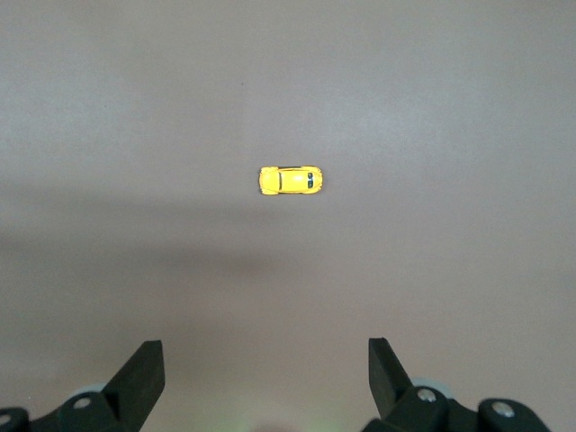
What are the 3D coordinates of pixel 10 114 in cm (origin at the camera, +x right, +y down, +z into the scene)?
(-50.1, -18.4, 61.7)

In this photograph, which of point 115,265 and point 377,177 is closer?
point 377,177

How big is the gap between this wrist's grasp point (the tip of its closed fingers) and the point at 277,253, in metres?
0.470

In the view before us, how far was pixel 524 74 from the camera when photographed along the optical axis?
22.06 inches

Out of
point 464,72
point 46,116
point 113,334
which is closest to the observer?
point 464,72

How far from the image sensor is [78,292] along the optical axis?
66.2cm

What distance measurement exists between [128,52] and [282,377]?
0.651 metres

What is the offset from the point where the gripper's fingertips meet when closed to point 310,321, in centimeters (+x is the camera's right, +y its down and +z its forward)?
(4.8, 13.5, 48.5)

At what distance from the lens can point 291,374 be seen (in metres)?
0.668

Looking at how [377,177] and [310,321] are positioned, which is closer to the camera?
[377,177]

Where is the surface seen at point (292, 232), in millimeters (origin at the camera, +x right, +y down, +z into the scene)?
(5, 27, 627)

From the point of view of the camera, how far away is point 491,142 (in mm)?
581

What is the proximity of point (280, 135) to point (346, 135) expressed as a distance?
112 mm

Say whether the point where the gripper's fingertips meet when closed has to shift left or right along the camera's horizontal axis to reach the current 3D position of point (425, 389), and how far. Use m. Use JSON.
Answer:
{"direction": "right", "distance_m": 0.053}

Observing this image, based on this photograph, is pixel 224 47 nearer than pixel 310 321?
Yes

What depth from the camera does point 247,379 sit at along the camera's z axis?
2.211 feet

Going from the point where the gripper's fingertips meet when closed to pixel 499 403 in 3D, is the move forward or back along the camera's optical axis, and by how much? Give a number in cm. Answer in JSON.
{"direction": "back", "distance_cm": 6.9}

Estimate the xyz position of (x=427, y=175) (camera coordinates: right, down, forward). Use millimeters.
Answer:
(236, -71, 596)

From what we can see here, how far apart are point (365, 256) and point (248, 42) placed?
41.7 centimetres

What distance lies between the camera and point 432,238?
0.612 metres

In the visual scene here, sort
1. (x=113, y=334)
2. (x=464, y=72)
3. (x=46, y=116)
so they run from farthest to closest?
(x=113, y=334), (x=46, y=116), (x=464, y=72)

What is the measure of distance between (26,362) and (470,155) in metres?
0.927

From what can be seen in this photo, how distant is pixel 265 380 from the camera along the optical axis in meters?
0.672

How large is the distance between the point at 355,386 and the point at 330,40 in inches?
24.66

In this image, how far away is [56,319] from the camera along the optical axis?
0.674 m

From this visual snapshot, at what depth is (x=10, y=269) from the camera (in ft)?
2.174

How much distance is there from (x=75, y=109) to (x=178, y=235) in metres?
0.286
